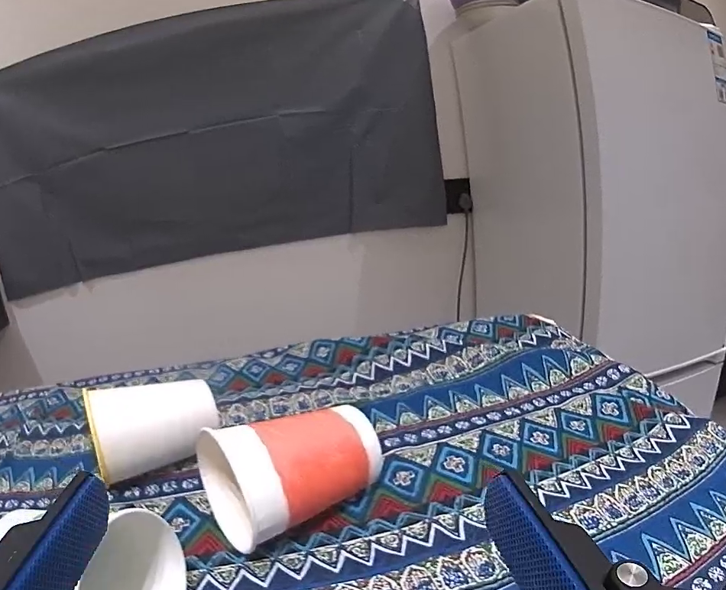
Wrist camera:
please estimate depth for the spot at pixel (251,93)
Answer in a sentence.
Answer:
It's roughly 98.0 cm from the lens.
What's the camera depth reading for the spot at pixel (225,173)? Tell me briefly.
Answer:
Close to 101.1 cm.
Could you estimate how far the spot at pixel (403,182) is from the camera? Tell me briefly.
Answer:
Somewhere near 111.2 cm.
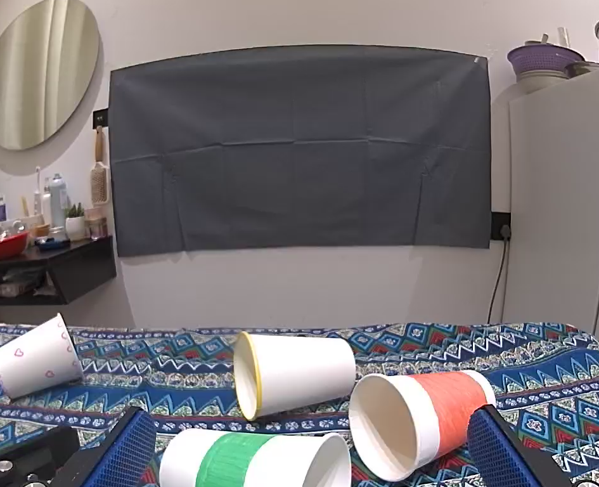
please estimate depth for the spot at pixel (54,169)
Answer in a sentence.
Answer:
It's roughly 109.5 cm from the lens.
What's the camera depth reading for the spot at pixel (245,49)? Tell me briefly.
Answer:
Close to 103.8 cm.
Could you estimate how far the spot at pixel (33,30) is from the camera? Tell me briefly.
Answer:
Somewhere near 101.1 cm.
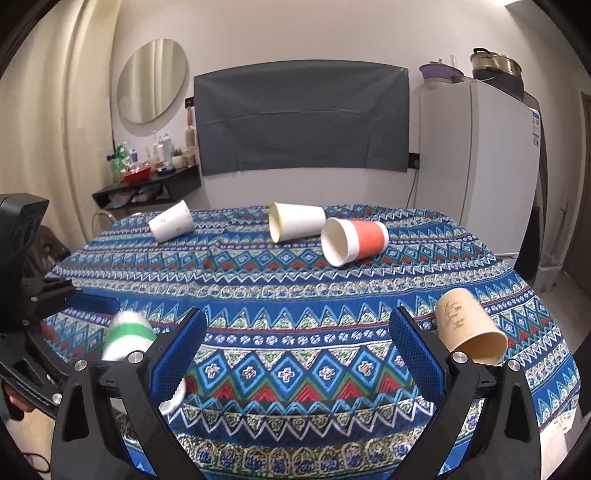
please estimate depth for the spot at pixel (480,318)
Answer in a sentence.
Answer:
It's roughly 14.1 cm from the lens.
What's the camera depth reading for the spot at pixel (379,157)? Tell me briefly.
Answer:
Close to 106.7 cm.
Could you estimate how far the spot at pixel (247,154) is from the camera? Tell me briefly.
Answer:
Somewhere near 111.2 cm.
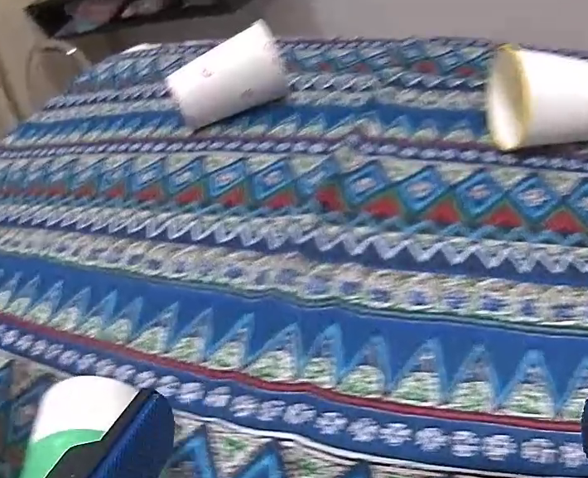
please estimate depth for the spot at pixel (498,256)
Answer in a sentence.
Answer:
It's roughly 25.4 cm from the lens.
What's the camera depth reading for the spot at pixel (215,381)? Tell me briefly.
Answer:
Close to 23.4 cm.
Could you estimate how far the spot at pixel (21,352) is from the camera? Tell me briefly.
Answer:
Somewhere near 27.3 cm.
